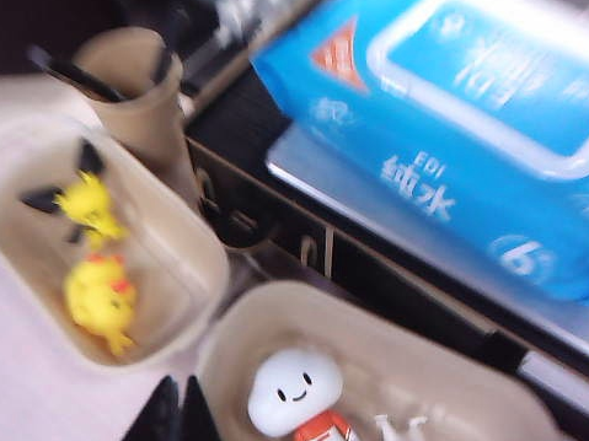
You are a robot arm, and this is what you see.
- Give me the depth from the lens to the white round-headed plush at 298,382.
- 31.7 centimetres
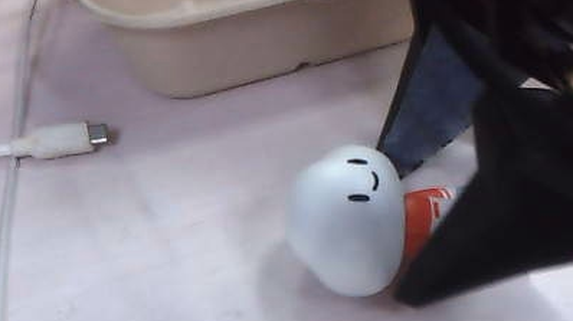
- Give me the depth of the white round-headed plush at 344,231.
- 19.8 centimetres
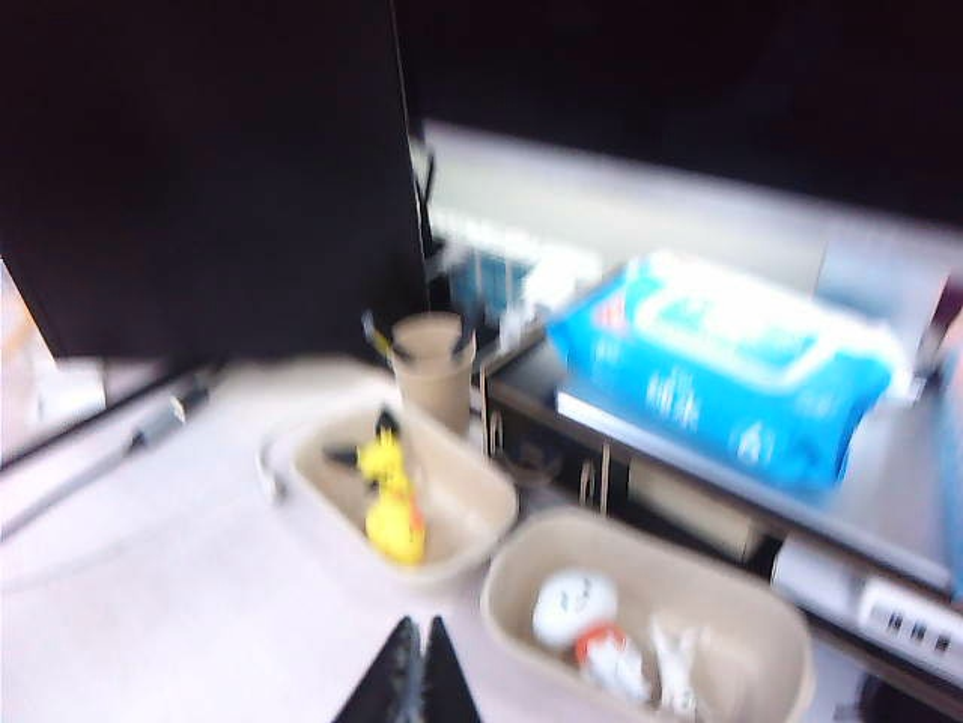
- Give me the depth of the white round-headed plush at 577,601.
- 43.2 centimetres
